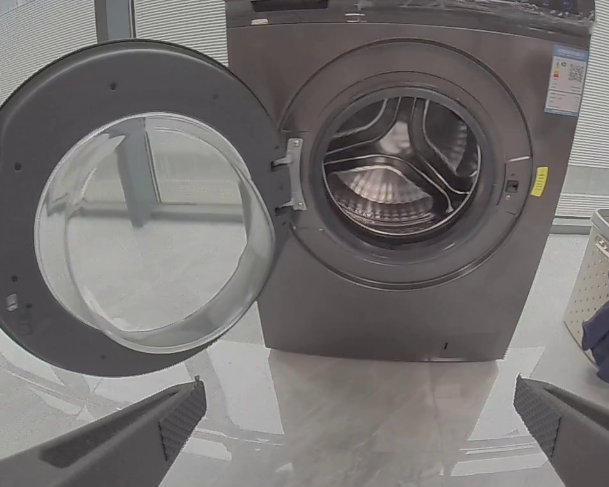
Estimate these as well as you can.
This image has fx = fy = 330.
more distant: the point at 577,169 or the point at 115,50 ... the point at 577,169
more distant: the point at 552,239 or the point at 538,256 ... the point at 552,239
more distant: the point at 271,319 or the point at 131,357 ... the point at 271,319
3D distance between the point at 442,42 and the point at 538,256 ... 0.44 meters
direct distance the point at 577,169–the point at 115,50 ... 1.64 meters
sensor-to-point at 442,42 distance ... 0.41 meters
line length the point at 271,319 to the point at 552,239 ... 1.22 meters
